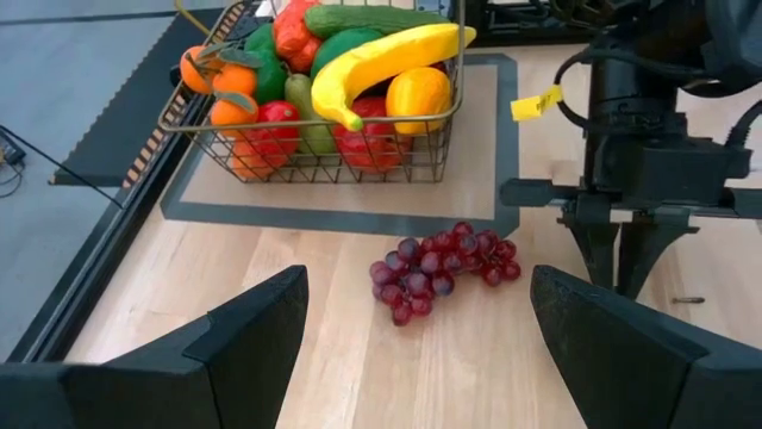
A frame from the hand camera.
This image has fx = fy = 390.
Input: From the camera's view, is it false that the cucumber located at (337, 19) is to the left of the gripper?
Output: no
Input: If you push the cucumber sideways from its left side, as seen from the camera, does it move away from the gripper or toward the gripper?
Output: toward the gripper
